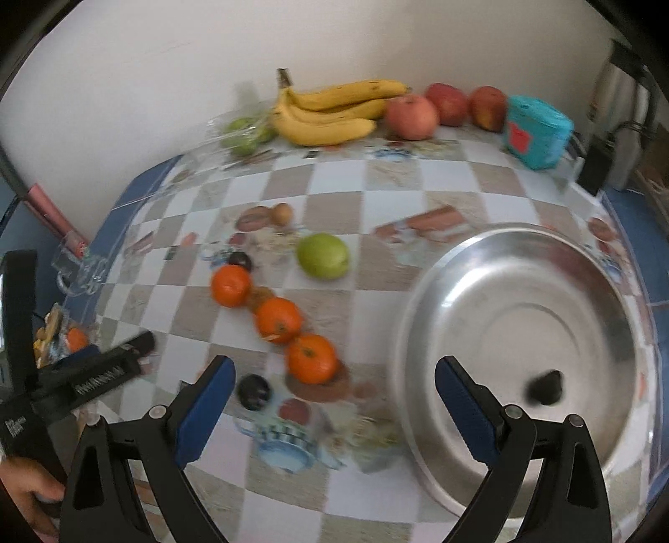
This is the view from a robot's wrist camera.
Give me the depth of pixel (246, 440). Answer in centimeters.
Roughly 17.2 cm from the viewpoint.
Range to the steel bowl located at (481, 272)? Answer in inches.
It's roughly 7.5 in from the lens.
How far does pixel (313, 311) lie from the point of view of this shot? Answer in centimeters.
Looks like 21.8 cm.
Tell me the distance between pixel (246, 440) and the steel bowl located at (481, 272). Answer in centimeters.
Somewhere around 23.9 cm.
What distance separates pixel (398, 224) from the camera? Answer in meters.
Somewhere near 0.241 m.
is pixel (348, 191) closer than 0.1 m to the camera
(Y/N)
N
